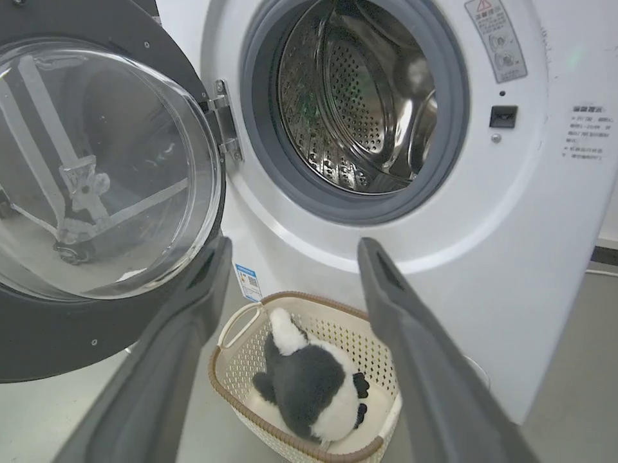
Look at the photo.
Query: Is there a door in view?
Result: Yes.
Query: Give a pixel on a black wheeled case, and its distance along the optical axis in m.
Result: This photo doesn't show any black wheeled case.
